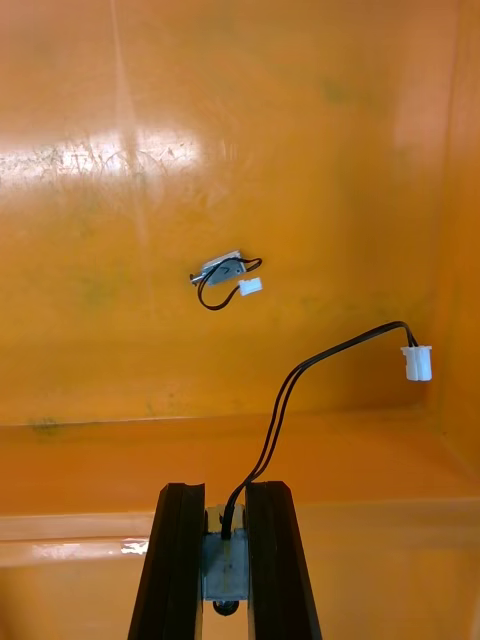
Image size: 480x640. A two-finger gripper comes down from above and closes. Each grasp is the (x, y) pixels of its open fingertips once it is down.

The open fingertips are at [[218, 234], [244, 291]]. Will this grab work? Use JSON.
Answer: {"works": true}

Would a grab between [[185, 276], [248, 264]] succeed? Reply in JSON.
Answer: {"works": false, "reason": "slips"}

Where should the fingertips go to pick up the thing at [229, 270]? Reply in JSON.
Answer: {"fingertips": [[202, 241], [230, 298]]}

